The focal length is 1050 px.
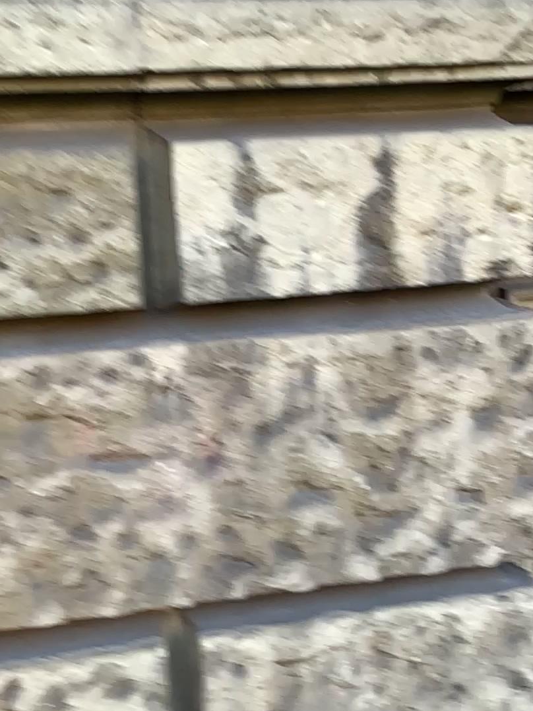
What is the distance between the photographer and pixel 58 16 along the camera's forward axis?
152 centimetres

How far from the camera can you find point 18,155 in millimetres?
1571

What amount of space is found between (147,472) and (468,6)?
35.2 inches

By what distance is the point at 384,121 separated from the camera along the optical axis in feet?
5.63

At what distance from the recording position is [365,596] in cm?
185

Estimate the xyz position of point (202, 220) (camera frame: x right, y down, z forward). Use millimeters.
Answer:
(-100, -210, 1643)

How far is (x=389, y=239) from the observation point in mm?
1718

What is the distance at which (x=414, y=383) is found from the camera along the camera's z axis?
1.76 meters

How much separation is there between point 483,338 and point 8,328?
0.78 m

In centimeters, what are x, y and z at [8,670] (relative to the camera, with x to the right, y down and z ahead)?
(-42, 51, 170)

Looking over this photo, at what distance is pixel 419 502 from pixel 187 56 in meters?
0.83

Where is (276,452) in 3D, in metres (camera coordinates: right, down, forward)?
(0.02, 0.16, 1.74)

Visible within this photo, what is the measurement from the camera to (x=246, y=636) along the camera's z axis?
1.79m

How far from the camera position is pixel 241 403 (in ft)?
5.60

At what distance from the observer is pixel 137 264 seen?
5.50 feet
